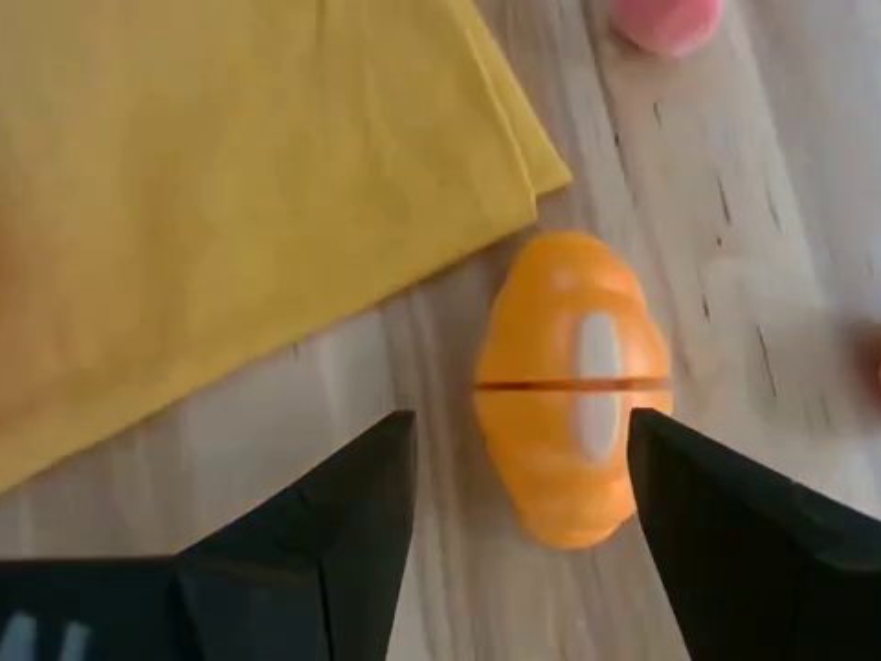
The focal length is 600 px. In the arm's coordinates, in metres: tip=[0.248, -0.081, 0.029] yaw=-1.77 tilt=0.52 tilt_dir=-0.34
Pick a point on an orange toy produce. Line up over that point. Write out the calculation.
Orange toy produce: pixel (575, 360)
Where the gripper would land: (520, 432)
Error right in the picture ≈ 0.010 m
Error up in the picture ≈ 0.014 m
Picture right, in the arm's axes = (cos(yaw), sin(yaw)) = (cos(-1.77), sin(-1.77)) = (-0.198, -0.980)
Picture up, in the arm's axes = (-sin(yaw), cos(yaw)) = (0.980, -0.198)
Move = error right * picture right + error up * picture up = 0.010 * (-0.198, -0.980) + 0.014 * (0.980, -0.198) = (0.012, -0.013) m
Target = tip + move = (0.248, -0.081) + (0.012, -0.013) = (0.260, -0.094) m
Length of the move = sqrt(0.012^2 + (-0.013)^2) = 0.018 m
Already lined up (within 0.02 m)? 0.018 < 0.02, so yes
